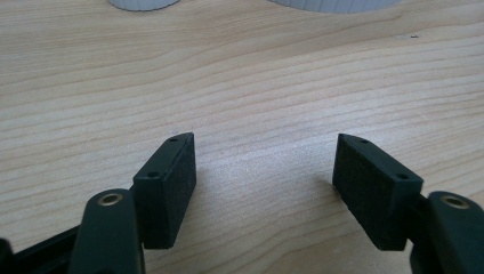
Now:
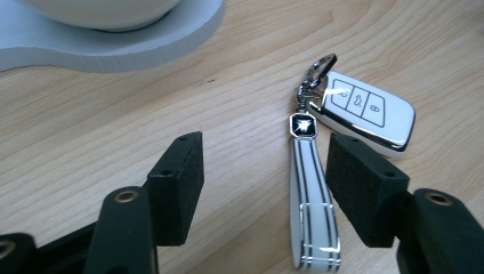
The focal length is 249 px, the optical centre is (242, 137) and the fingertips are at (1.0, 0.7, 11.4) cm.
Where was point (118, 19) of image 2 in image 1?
out of view
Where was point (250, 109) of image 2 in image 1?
[464, 72]
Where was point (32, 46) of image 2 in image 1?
out of view
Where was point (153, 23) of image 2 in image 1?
out of view
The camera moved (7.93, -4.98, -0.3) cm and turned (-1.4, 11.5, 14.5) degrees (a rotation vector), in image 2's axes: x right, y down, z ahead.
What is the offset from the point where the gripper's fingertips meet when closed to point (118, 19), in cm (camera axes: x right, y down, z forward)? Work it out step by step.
Same point in image 1: out of view, so can't triangulate
Estimated depth: about 14.3 cm
Right of the camera = (x - centre x) * depth / focal length = (118 - 242) * 14.3 / 249 = -7.1 cm
Down from the camera = (y - centre y) * depth / focal length = (19 - 137) * 14.3 / 249 = -6.8 cm
From the fingertips = (right, down, depth) - fingertips = (-7.1, -6.8, 14.3) - (1.0, 0.7, 11.4) = (-8.1, -7.5, 2.9) cm
Between the fingers? no
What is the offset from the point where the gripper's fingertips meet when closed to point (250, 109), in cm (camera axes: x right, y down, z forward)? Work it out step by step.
Same point in image 1: (464, 72)
Lens distortion: small
Corrected for the turn = (464, 72) rotated by (1.4, -11.5, -14.5) degrees = (369, 33)
Parallax in x = 369 - 250 = 119 px
Pixels from centre = 369 - 242 = 127 px
Depth = (focal length * move right - pixels from centre * move ahead) / parallax = (249 * 7.93 - 127 * (-0.3)) / 119 = (1974.57 - (-38.1)) / 119 = 2012.67 / 119 = 16.9 cm
Right of the camera = (x - centre x) * depth / focal length = (250 - 242) * 16.9 / 249 = 0.5 cm
Down from the camera = (y - centre y) * depth / focal length = (109 - 137) * 16.9 / 249 = -1.9 cm
From the fingertips = (right, down, depth) - fingertips = (0.5, -1.9, 16.9) - (1.0, 0.7, 11.4) = (-0.5, -2.6, 5.5) cm
Between the fingers? no
